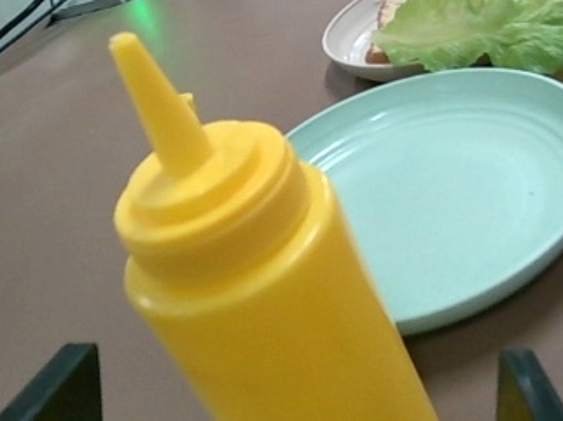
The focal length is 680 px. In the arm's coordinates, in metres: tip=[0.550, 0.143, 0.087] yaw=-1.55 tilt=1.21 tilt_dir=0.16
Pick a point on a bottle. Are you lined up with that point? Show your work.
Bottle: at (296, 343)
Going straight down, the gripper lands at: (305, 362)
Offset right in the picture ≈ 0.011 m
Offset up in the picture ≈ -0.021 m, after correcting for the viewing angle (in raw pixels, the point is above the landing spot)
Picture right, in the arm's axes = (cos(yaw), sin(yaw)) = (cos(-1.55), sin(-1.55)) = (0.021, -1.000)
Picture up, in the arm's axes = (-sin(yaw), cos(yaw)) = (1.000, 0.021)
Move = offset right · picture right + offset up · picture up = 0.011 · (0.021, -1.000) + (-0.021) · (1.000, 0.021) = (-0.021, -0.011) m
Target = tip + move = (0.550, 0.143) + (-0.021, -0.011) = (0.529, 0.132) m
Length of the move = √((-0.021)² + (-0.011)²) = 0.024 m
Lined up (within 0.02 m)? 0.024 ≥ 0.02, so no
